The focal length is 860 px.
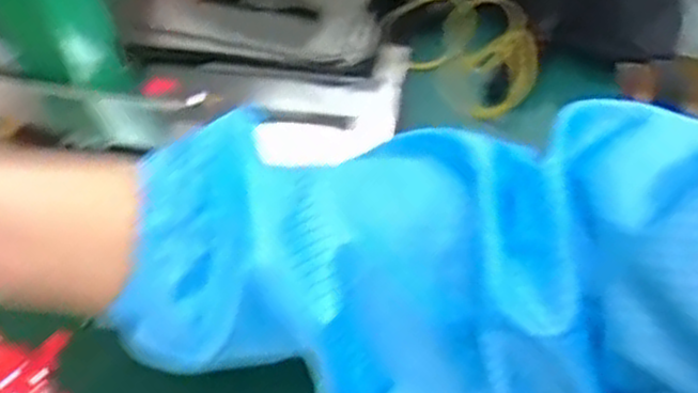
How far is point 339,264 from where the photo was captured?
0.344 metres

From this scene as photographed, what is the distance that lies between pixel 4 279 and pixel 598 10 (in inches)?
14.91

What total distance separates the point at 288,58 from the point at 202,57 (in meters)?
0.056

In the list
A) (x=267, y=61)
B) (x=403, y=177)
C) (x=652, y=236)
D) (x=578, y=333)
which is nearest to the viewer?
(x=652, y=236)

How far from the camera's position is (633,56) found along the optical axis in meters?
0.547

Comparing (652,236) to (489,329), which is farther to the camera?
(489,329)

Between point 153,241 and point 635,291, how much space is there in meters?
0.182

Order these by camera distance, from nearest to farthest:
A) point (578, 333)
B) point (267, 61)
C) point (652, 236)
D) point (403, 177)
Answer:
point (652, 236) < point (578, 333) < point (403, 177) < point (267, 61)

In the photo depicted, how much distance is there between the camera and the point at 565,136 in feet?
1.193

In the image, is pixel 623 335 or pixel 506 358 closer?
pixel 623 335

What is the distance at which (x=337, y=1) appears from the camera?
0.542 m

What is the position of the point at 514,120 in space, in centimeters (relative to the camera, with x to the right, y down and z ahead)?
(10.2, -4.7, 52.6)

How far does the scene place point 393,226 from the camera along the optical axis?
368 mm

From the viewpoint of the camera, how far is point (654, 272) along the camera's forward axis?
12.02 inches

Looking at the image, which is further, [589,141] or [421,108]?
[421,108]

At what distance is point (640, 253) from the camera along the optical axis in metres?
0.308

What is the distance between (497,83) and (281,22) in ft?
0.482

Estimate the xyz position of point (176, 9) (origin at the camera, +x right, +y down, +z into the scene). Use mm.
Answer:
(-119, -130, 591)

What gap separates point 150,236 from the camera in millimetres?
335

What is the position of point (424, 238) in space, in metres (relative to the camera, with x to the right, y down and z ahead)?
(0.033, 0.018, 0.368)

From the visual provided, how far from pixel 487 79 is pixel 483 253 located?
0.190 m

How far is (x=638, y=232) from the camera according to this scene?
1.013 ft

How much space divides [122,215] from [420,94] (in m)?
0.270
